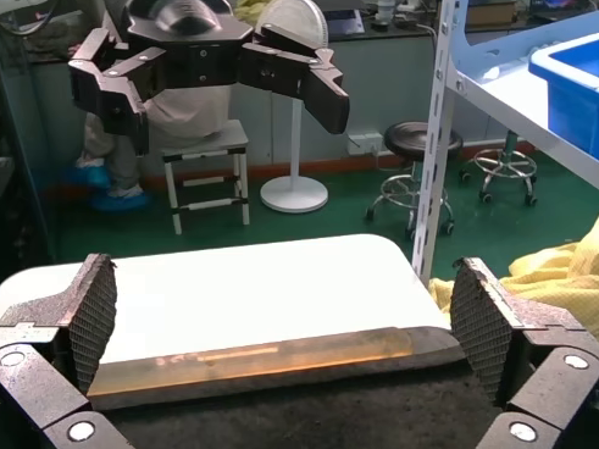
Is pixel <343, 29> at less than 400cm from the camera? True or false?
True
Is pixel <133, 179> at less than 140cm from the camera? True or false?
False
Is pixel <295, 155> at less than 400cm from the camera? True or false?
True
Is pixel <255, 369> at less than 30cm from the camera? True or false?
False
